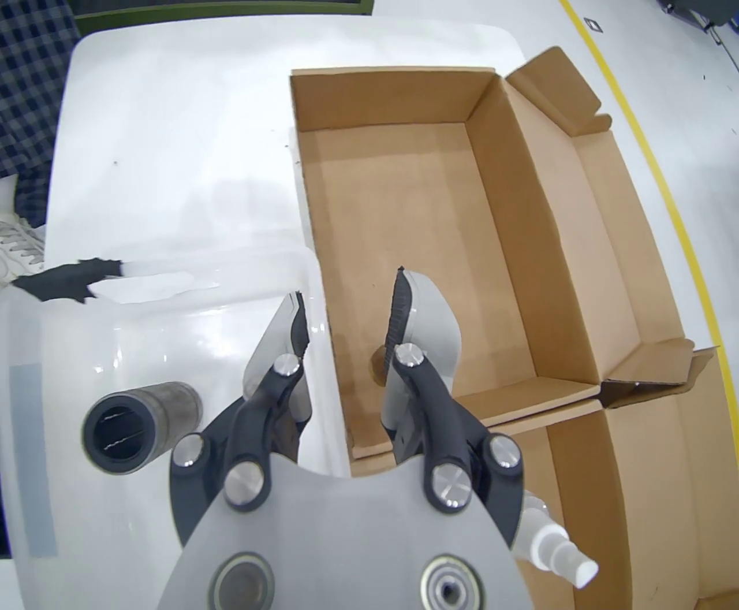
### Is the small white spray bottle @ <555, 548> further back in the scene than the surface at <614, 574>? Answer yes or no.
No.

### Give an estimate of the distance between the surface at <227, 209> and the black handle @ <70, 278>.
151 mm.

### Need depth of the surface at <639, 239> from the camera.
350 mm.

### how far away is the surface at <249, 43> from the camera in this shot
323 mm.

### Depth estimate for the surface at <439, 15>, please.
1220 mm.

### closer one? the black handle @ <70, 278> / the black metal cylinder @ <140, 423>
The black handle.

